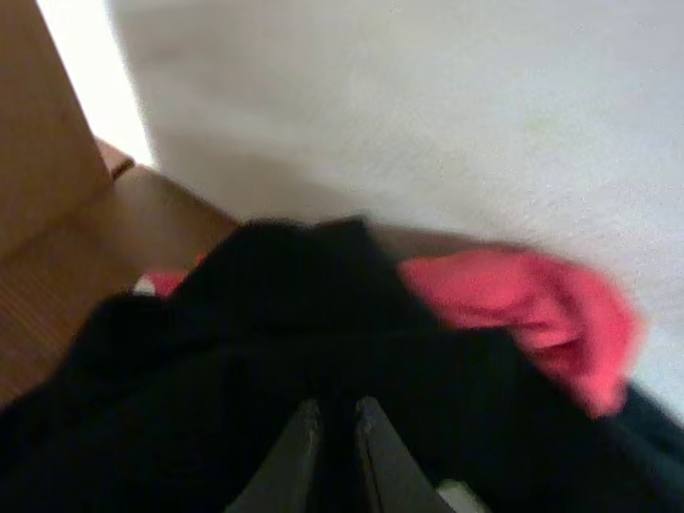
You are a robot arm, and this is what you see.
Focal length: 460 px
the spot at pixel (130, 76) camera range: 30.6 cm.
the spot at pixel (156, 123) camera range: 32.9 cm.
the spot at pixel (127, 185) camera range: 36.8 cm.
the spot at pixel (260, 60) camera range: 23.4 cm.
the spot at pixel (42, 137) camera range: 29.7 cm.
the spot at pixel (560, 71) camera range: 15.9 cm.
